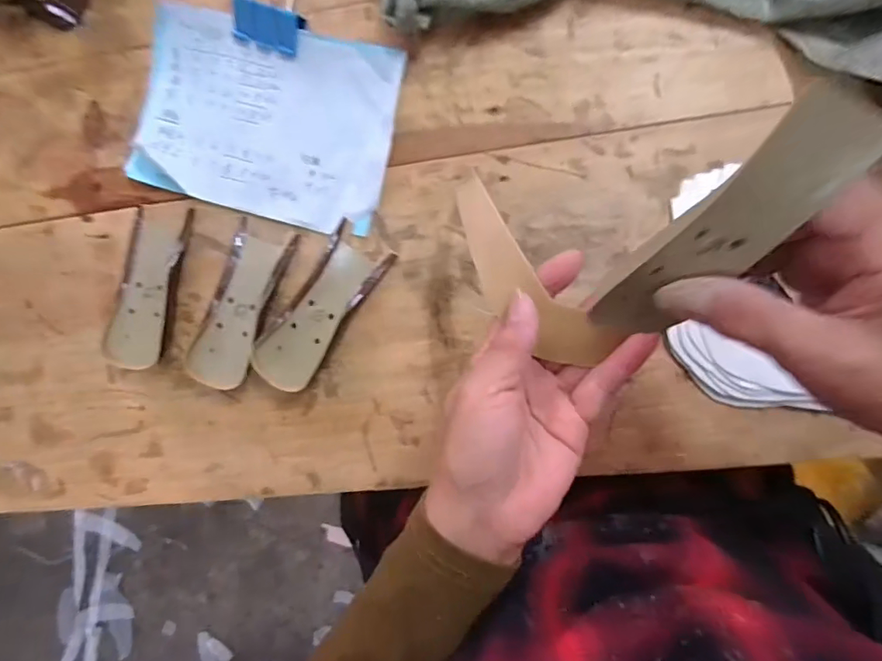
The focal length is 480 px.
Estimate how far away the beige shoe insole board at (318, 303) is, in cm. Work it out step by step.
Edges: (363, 250), (269, 386)
Actual size ≈ 11.9 cm
Size in the image = √((363 − 269)² + (386 − 250)²) = 165 px
Distance = focal length × actual size ÷ size in the image = 480 × 11.9 ÷ 165 = 34.6 cm
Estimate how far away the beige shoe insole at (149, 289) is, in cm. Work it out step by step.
Edges: (169, 206), (126, 370)
Actual size ≈ 12.6 cm
Size in the image = √((169 − 126)² + (370 − 206)²) = 170 px
Distance = focal length × actual size ÷ size in the image = 480 × 12.6 ÷ 170 = 35.6 cm
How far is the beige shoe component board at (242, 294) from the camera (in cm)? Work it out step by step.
Edges: (269, 232), (210, 388)
Actual size ≈ 12.2 cm
Size in the image = √((269 − 210)² + (388 − 232)²) = 167 px
Distance = focal length × actual size ÷ size in the image = 480 × 12.2 ÷ 167 = 35.1 cm
